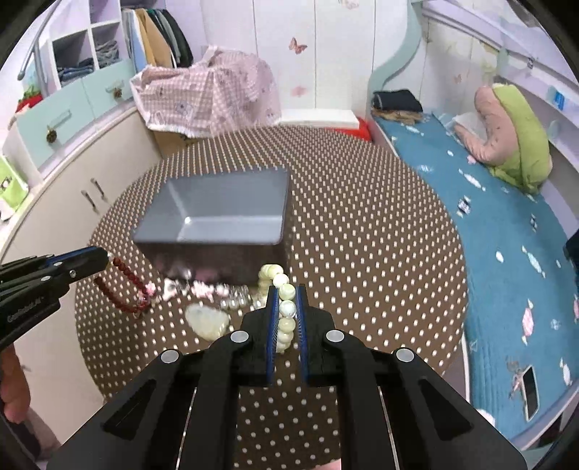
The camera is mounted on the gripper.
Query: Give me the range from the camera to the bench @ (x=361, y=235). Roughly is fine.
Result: approximately 248 millimeters
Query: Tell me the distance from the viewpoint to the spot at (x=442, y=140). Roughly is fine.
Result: approximately 1032 millimeters
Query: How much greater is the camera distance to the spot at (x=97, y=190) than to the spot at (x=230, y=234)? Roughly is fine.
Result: approximately 408 millimeters
